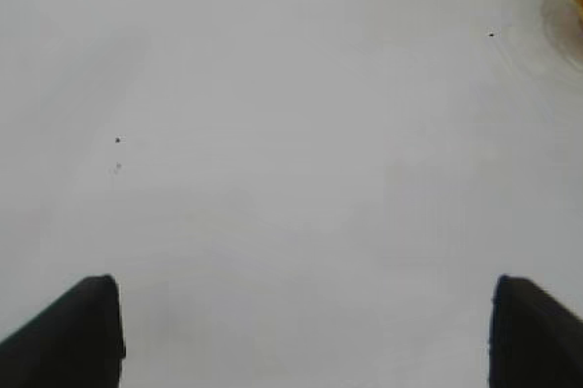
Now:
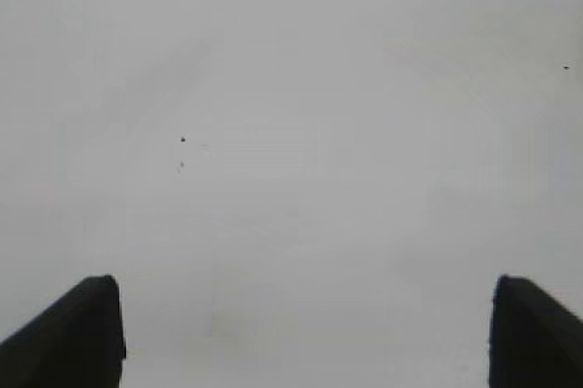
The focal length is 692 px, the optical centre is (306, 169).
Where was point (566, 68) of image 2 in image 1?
[491, 36]
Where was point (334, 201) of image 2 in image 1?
[276, 187]
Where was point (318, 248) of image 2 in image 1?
[264, 235]
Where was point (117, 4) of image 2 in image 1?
[35, 6]
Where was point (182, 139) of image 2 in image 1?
[117, 140]
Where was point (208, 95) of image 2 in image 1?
[139, 92]
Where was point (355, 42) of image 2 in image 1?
[284, 26]
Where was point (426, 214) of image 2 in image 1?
[369, 191]
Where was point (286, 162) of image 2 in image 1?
[224, 152]
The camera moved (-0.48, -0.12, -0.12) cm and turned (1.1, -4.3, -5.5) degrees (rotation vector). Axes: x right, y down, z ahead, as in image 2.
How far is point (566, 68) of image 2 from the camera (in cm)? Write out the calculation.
Same point in image 1: (491, 36)
Lens distortion: small
Corrected for the turn = (491, 36) rotated by (-1.1, 4.3, 5.5) degrees = (559, 68)
Disparity in x = 559 - 566 = -7 px, too small to triangulate
Depth ≈ 46.1 cm
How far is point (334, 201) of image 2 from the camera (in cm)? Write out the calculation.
Same point in image 1: (276, 187)
Lens distortion: small
Corrected for the turn = (276, 187) rotated by (-1.1, 4.3, 5.5) degrees = (326, 200)
Disparity in x = 326 - 334 = -8 px, too small to triangulate
Depth ≈ 40.8 cm
